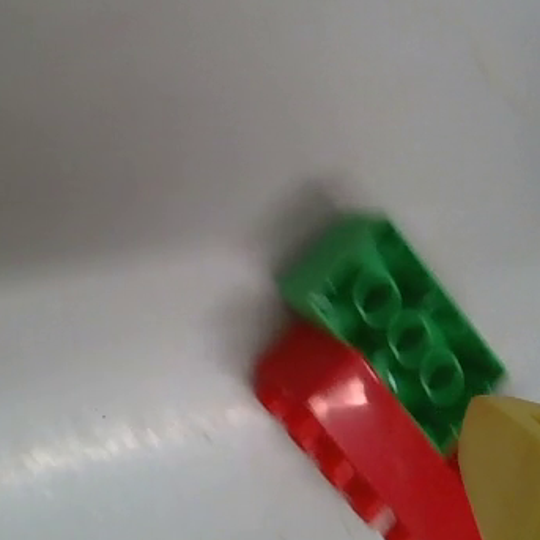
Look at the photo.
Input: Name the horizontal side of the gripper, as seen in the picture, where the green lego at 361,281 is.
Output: right
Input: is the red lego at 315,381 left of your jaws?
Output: no
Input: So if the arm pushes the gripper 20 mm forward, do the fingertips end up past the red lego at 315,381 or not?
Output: no
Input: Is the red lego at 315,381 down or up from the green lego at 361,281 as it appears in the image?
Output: down
